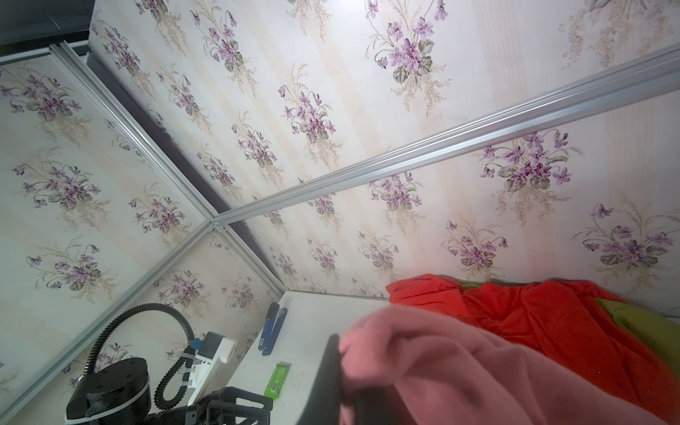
> Work out how far the spot at pixel x=362, y=344 is from the camera's viewpoint. [inches]
3.2
> depth from camera for the spot at pixel x=141, y=211
[inches]
27.8
> Tell me how far into the scene the spot at pixel x=93, y=395 sits, measured from the camera. [inches]
10.8
> Guess how far the spot at pixel x=363, y=238 is from the lens. [inches]
25.6
> Depth of the spot at pixel x=112, y=80 from the viewer? [inches]
27.5
> Figure out whether the spot at pixel x=317, y=97 or the spot at pixel x=243, y=181 is nearer the camera.
spot at pixel x=317, y=97
